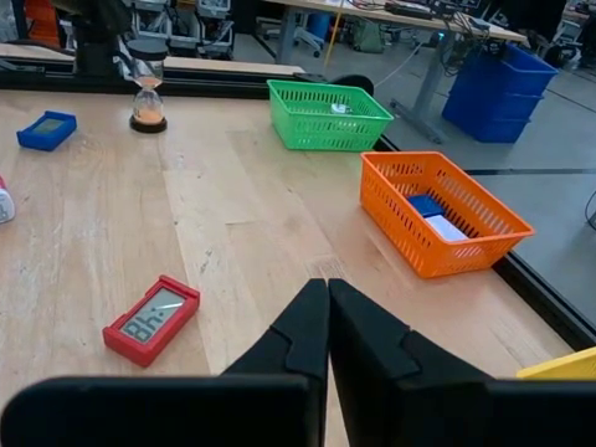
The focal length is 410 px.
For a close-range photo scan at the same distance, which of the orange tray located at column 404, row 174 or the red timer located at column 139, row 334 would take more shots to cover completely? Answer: The orange tray
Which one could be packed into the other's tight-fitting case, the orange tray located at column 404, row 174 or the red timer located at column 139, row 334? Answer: The red timer
